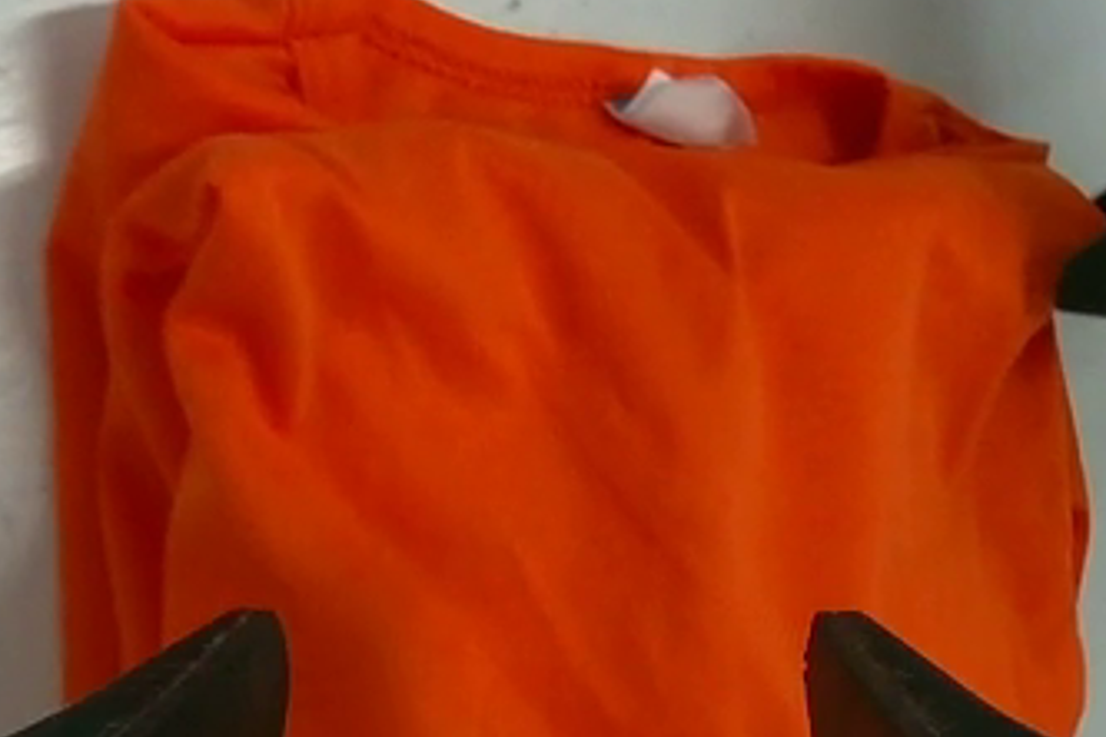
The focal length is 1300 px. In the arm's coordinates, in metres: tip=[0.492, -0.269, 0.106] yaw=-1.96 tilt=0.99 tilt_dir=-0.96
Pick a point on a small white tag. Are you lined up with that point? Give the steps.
Small white tag: pixel (692, 111)
Where the gripper would land if it went straight down: (323, 579)
Error right in the image ≈ 0.099 m
Error up in the image ≈ 0.083 m
Image right, in the arm's axes = (cos(yaw), sin(yaw)) = (cos(-1.96), sin(-1.96)) = (-0.379, -0.925)
Image up, in the arm's axes = (-sin(yaw), cos(yaw)) = (0.925, -0.379)
Move = error right × image right + error up × image up = 0.099 × (-0.379, -0.925) + 0.083 × (0.925, -0.379) = (0.039, -0.123) m
New position = tip + move = (0.492, -0.269) + (0.039, -0.123) = (0.531, -0.392) m
Length of the move = √(0.039² + (-0.123)²) = 0.129 m
Lined up (within 0.02 m)? 0.129 ≥ 0.02, so no
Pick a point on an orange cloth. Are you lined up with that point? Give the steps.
Orange cloth: pixel (463, 376)
Where the gripper would land if it went straight down: (323, 579)
Error right in the image ≈ 0.025 m
Error up in the image ≈ 0.030 m
Image right, in the arm's axes = (cos(yaw), sin(yaw)) = (cos(-1.96), sin(-1.96)) = (-0.379, -0.925)
Image up, in the arm's axes = (-sin(yaw), cos(yaw)) = (0.925, -0.379)
Move = error right × image right + error up × image up = 0.025 × (-0.379, -0.925) + 0.030 × (0.925, -0.379) = (0.018, -0.034) m
New position = tip + move = (0.492, -0.269) + (0.018, -0.034) = (0.510, -0.303) m
Length of the move = √(0.018² + (-0.034)²) = 0.038 m
Lined up (within 0.02 m)? 0.038 ≥ 0.02, so no
